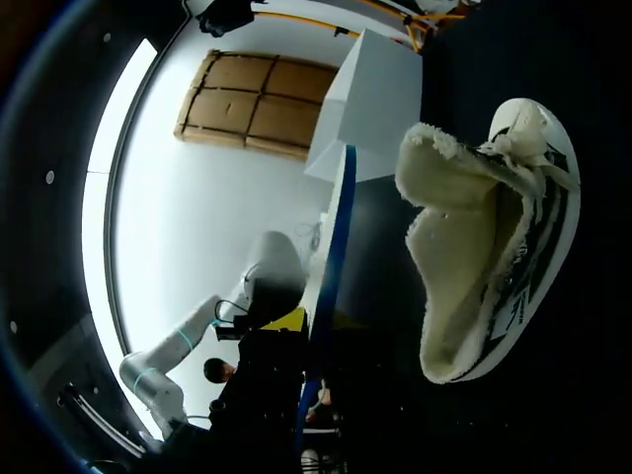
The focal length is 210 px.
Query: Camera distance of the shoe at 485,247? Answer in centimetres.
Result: 12.8 centimetres
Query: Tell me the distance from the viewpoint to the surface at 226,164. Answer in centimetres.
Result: 137.6 centimetres
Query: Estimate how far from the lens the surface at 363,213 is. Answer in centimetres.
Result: 48.0 centimetres
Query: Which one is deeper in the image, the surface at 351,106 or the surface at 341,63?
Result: the surface at 341,63
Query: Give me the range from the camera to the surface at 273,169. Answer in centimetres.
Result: 142.9 centimetres
